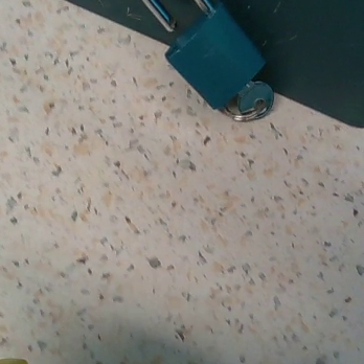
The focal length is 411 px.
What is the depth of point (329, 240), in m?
0.14
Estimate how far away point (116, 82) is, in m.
0.15
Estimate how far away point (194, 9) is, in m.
0.13
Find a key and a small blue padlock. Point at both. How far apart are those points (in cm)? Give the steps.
Key: at (250, 103), depth ≈ 14.7 cm
Small blue padlock: at (215, 62), depth ≈ 12.9 cm
Gap in the image plane ≈ 1.4 cm
Depth gap = 14.7 - 12.9 = 1.8 cm
Straight-line distance = √(gap in the image plane² + depth gap²) = √(1.4² + 1.8²) = 2.3 cm
